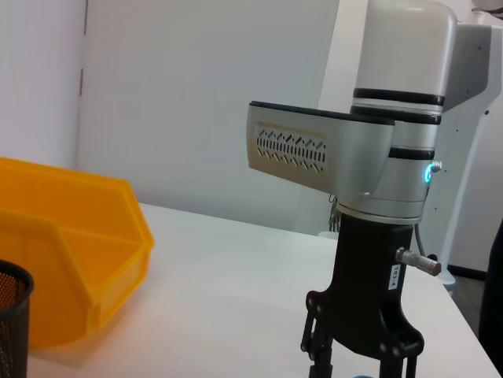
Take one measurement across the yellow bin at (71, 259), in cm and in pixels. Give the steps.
Actual size ≈ 18.0 cm
Opposite edges: (77, 172), (77, 356)
Apparent size = 356 - 172 = 184 px
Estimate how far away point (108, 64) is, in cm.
79.8
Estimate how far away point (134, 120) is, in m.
0.815
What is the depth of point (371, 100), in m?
0.274
